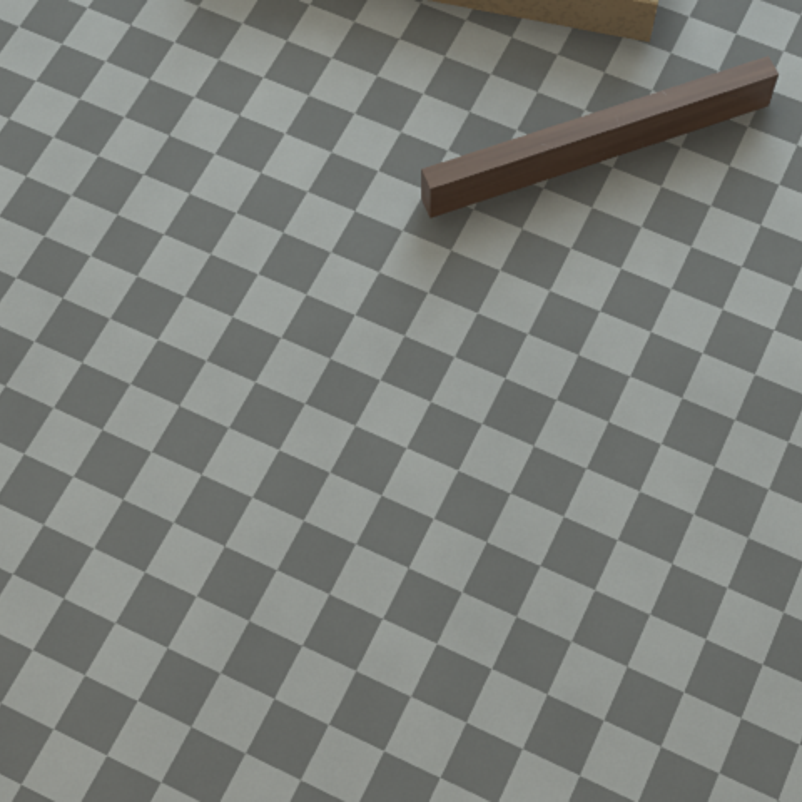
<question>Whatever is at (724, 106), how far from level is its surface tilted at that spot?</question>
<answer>Approx. 90°.</answer>
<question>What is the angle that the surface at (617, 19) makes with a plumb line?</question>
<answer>Approx. 0°.</answer>
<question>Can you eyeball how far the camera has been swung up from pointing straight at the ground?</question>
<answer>Approx. 26°.</answer>
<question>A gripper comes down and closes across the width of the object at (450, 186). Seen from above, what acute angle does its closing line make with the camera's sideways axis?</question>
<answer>Approx. 70°.</answer>
